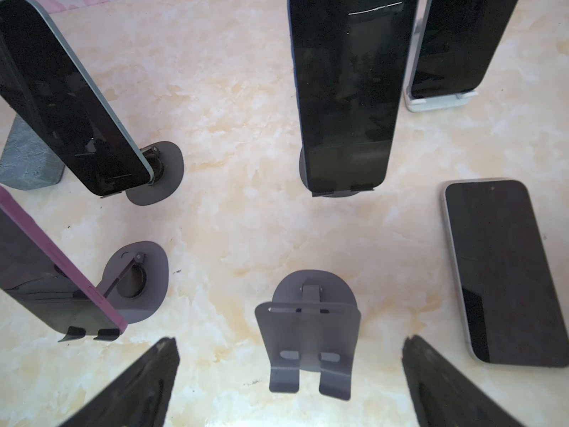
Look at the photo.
Query: If the gripper visits the purple phone and then comes home, is the homeward part of the trip rightward as seen from the wrist camera?
Result: yes
Query: Would the centre of the photo get closer to the purple phone if the purple phone were nudged slightly rightward?
Result: yes
